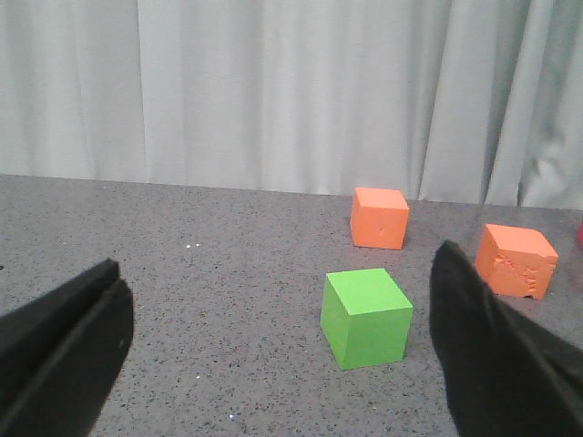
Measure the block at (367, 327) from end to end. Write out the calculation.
Real size ≈ 8.3 cm
Endpoints: (362, 270), (371, 365)
Size in the image = √((371 − 362)² + (365 − 270)²) = 95 px
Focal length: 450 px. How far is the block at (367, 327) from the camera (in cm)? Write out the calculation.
Depth = focal length × real size / size in the image = 450 × 8.3 / 95 = 39.3 cm
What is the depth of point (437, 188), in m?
0.72
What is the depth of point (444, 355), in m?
0.10
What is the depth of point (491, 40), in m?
0.62
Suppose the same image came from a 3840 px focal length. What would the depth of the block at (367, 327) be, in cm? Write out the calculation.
Depth = focal length × real size / size in the image = 3840 × 8.3 / 95 = 335.5 cm
